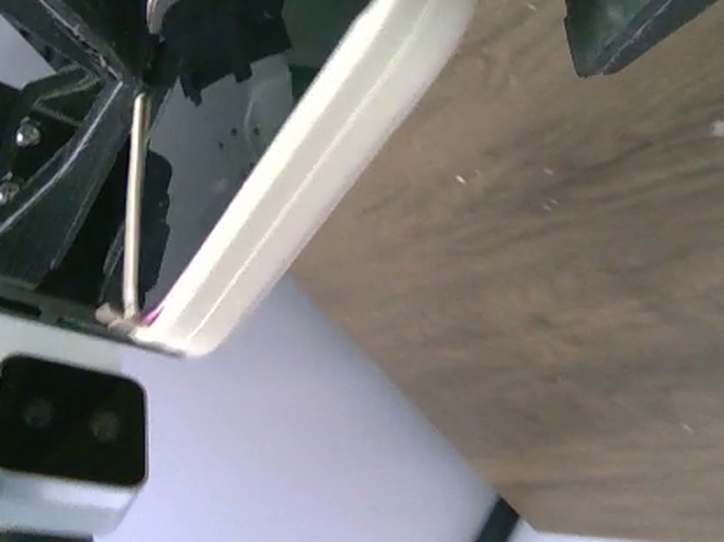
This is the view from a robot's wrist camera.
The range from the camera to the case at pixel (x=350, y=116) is 0.08 metres.
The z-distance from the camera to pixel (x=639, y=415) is 0.56 metres.
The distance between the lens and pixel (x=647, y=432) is 0.57 metres.
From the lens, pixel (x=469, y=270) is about 0.56 metres away.
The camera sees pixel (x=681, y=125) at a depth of 0.37 metres.
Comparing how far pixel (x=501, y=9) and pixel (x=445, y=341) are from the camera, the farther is pixel (x=445, y=341).
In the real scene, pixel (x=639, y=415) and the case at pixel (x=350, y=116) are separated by 0.55 metres, point to point.
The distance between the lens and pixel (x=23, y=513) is 0.18 metres.
